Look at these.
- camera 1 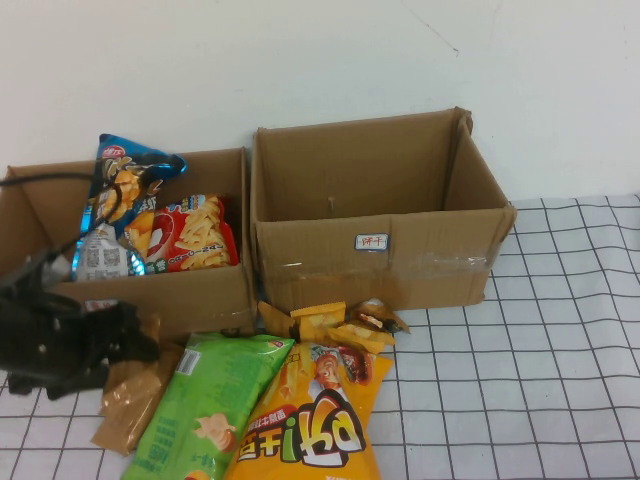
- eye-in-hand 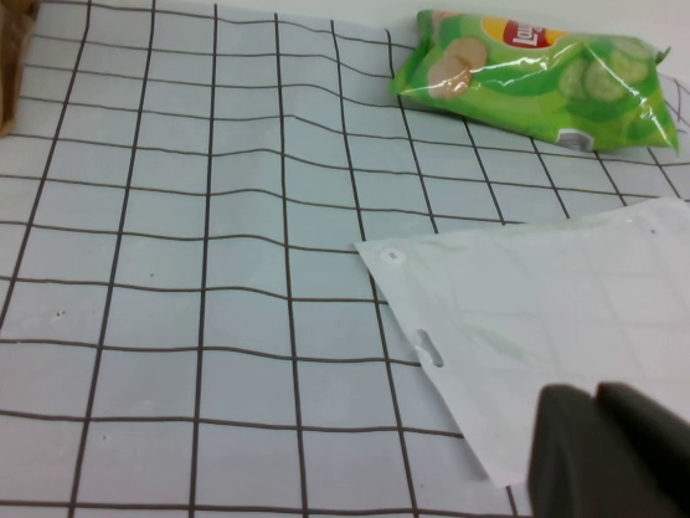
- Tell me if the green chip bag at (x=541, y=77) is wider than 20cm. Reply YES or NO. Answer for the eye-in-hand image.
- NO.
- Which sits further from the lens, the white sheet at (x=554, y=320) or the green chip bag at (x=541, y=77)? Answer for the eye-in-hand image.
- The green chip bag.
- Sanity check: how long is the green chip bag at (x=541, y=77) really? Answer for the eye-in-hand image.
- ~20.9cm.
